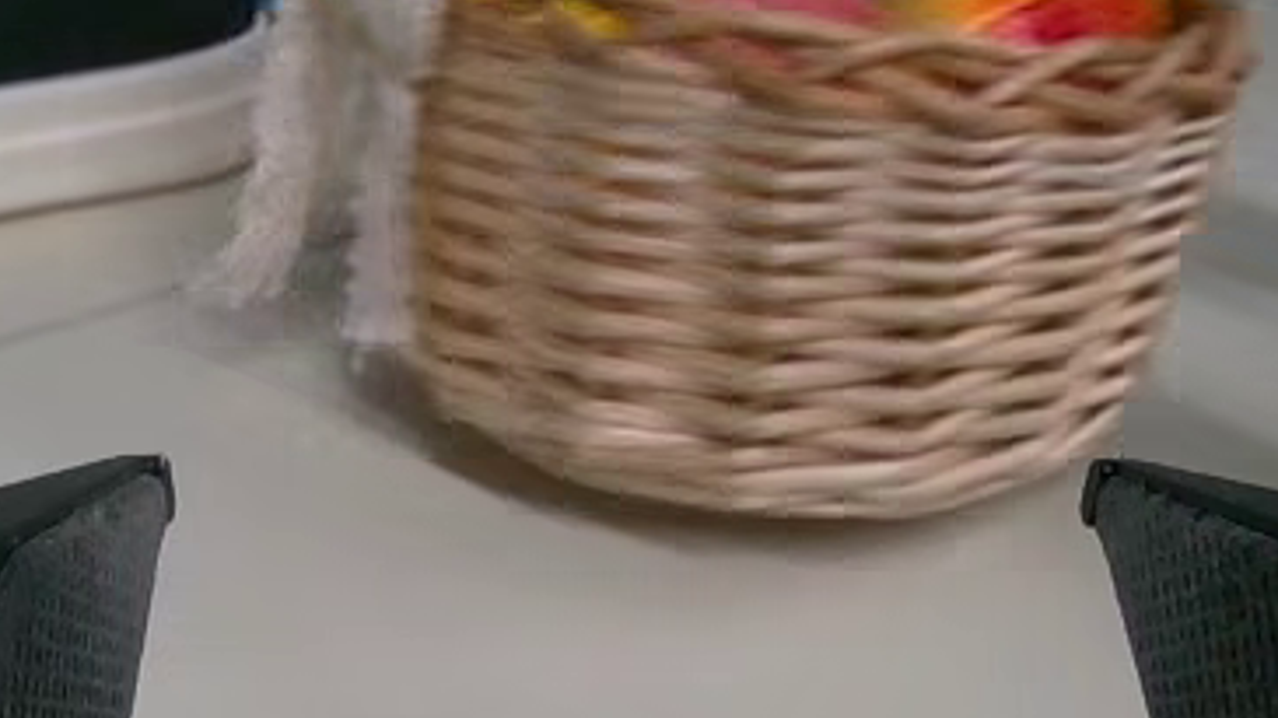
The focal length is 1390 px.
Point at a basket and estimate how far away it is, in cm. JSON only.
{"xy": [744, 264], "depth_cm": 25.3}
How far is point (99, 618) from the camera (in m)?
0.090
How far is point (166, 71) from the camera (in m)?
0.405
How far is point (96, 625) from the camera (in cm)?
8.9
